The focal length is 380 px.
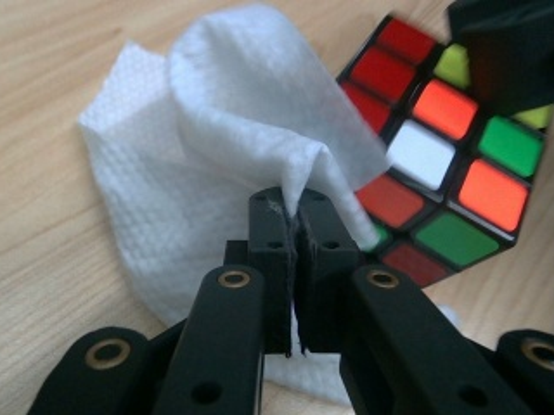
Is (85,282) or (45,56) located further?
(45,56)

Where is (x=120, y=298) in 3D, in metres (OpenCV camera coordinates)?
(-0.049, 0.029, 0.115)

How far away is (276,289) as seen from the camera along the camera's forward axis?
0.07 m

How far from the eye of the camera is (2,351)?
4.04 inches

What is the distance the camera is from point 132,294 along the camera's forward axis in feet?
0.38

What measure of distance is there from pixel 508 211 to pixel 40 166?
0.14 metres

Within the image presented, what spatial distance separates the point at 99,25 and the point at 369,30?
0.14 metres

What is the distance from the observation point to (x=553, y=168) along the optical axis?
0.18m

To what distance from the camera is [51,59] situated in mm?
151

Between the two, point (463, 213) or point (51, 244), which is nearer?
point (463, 213)

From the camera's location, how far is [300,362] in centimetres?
10.4

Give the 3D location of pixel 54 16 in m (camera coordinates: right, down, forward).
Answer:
(-0.100, -0.087, 0.162)

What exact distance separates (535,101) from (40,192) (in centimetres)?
15.1

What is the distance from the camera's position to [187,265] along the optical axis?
0.346 feet

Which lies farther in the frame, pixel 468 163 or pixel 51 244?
pixel 51 244

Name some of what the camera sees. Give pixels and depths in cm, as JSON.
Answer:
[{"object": "white wipe", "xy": [231, 130], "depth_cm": 8.8}]

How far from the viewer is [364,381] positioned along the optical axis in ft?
0.20

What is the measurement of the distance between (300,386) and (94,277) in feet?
0.24
